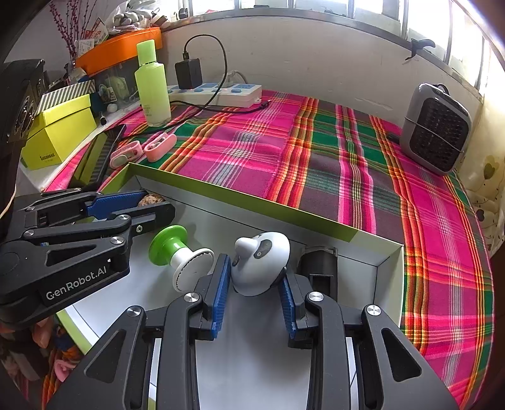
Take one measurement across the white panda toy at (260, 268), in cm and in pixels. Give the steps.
Physical size ≈ 3.4 cm
Edges: (260, 234), (260, 294)
Size in the image = 294 - 234 = 60 px
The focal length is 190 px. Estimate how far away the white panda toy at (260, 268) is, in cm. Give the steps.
Depth = focal length * physical size / size in the image = 190 * 3.4 / 60 = 10.8 cm
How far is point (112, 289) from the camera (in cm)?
11.6
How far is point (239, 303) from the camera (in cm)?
11.5
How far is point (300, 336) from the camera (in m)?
0.064
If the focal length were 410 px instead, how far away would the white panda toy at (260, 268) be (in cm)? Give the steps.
Depth = focal length * physical size / size in the image = 410 * 3.4 / 60 = 23.2 cm
